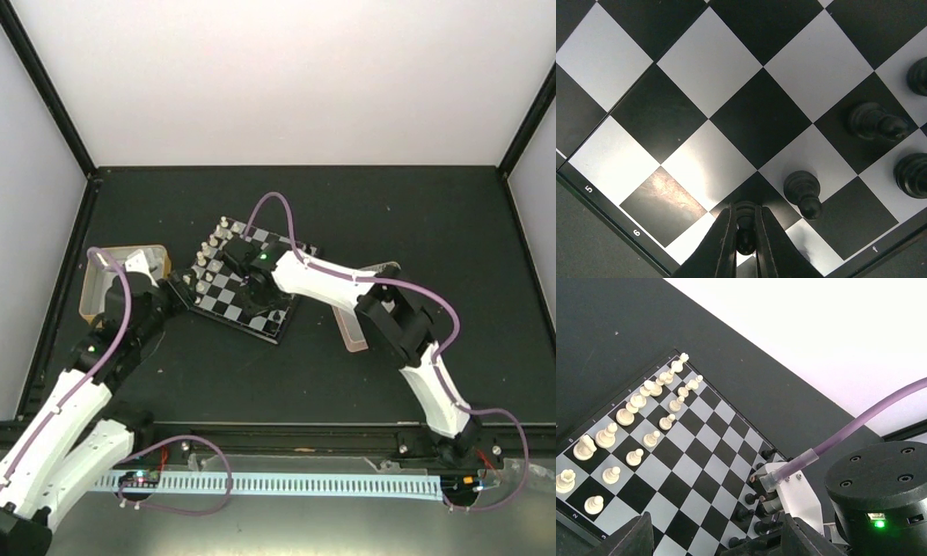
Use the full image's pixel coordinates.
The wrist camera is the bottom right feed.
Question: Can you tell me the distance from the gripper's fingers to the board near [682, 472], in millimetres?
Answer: Close to 223 millimetres.

